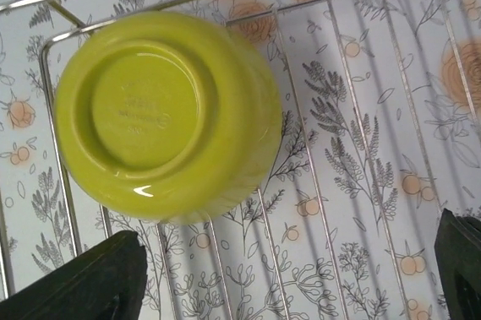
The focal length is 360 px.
Looking at the picture, what's the actual width of the yellow-green bowl? (in m)
0.102

